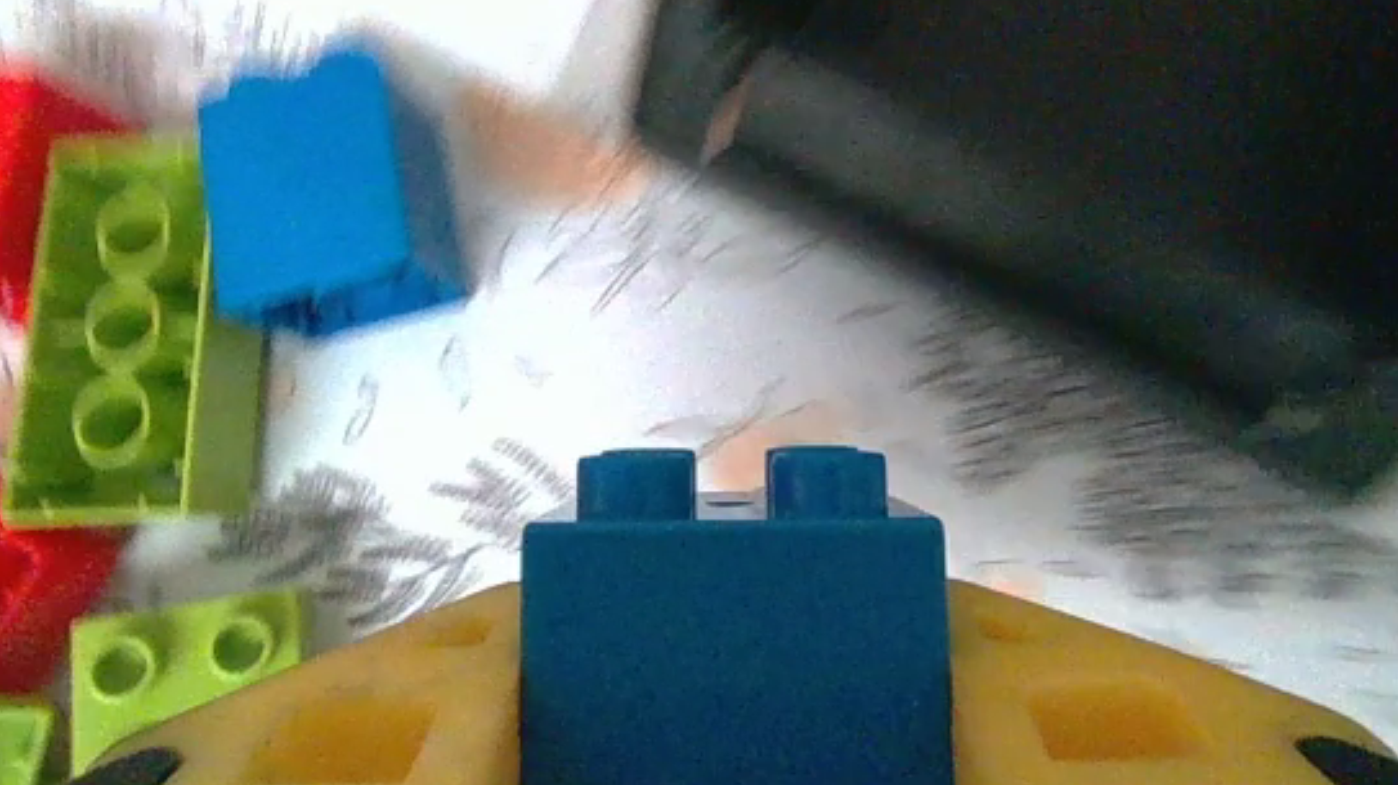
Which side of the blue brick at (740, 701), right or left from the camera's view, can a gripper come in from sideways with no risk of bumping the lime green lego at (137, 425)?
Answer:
right
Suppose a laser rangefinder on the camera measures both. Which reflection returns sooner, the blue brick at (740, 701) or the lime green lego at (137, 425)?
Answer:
the blue brick
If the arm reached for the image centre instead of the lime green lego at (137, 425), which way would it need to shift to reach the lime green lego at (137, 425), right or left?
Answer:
left
